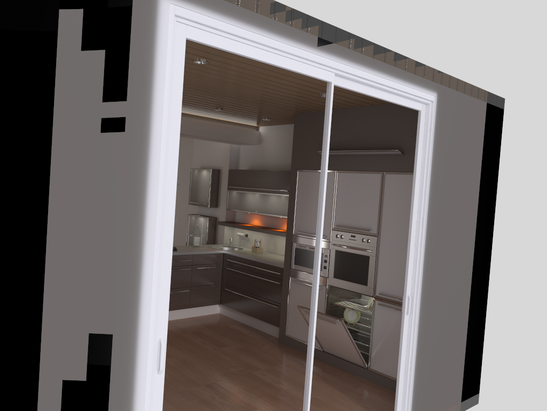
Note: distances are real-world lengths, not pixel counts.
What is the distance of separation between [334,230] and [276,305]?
1.31 m

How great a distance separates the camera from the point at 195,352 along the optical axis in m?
5.07

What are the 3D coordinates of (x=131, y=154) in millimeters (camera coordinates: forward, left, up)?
(2045, 614, 218)

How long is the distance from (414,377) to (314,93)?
2.55m

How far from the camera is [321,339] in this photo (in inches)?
194

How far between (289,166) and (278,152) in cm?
32

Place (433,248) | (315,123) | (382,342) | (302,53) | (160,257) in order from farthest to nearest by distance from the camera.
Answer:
1. (315,123)
2. (382,342)
3. (433,248)
4. (302,53)
5. (160,257)

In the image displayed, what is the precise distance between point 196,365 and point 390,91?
320cm

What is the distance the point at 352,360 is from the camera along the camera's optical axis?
478 centimetres

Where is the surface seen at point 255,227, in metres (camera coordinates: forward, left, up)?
(6.60, 0.25, -0.30)

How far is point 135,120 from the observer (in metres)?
2.05

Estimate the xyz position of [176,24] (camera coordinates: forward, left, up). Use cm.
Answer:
(218, 45, 83)

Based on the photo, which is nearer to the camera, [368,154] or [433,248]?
[433,248]

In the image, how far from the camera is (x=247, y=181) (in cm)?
662

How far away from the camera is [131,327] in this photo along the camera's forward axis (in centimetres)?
211

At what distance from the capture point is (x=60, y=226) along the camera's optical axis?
1875mm

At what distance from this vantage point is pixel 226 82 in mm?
4137

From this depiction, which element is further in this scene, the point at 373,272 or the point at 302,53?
the point at 373,272

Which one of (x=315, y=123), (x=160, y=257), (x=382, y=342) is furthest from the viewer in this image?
(x=315, y=123)

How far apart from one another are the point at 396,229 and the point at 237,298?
2665 mm

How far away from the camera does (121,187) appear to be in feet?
6.65

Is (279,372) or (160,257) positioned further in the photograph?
(279,372)

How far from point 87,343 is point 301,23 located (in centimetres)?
196
